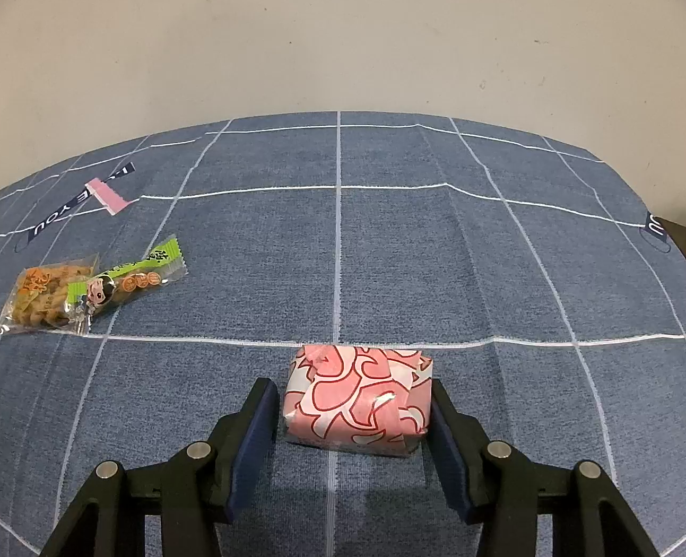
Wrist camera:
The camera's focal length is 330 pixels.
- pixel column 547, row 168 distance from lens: 26.8 cm.
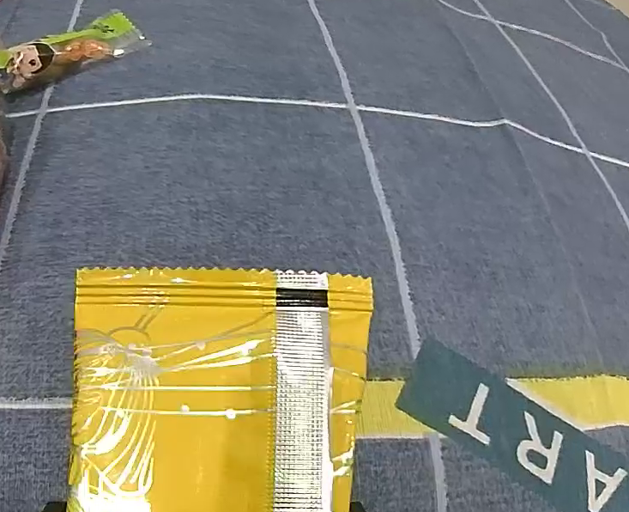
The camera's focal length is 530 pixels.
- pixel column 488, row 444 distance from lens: 13.7 cm.
